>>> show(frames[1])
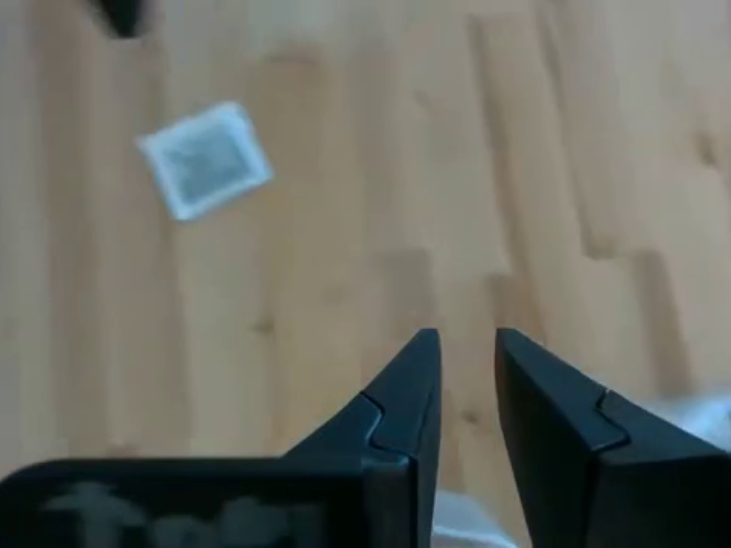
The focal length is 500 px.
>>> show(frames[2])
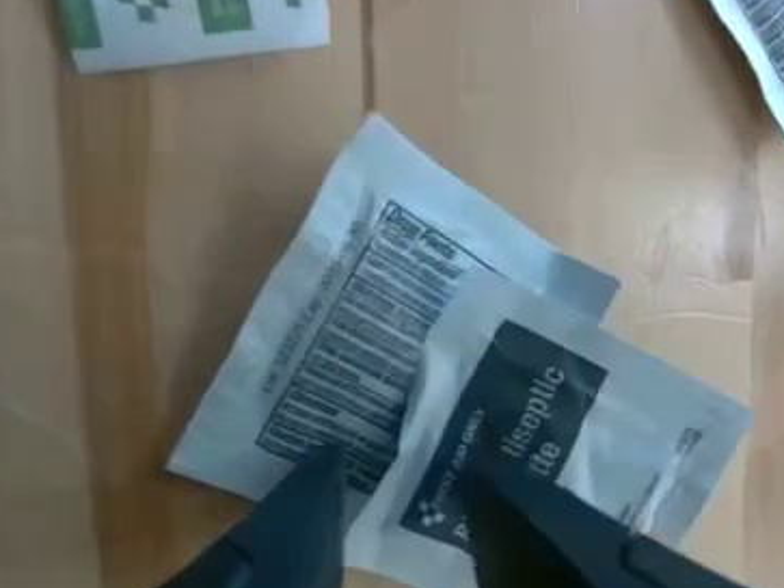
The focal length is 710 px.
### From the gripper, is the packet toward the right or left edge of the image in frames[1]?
left

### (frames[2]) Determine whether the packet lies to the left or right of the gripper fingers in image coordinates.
right

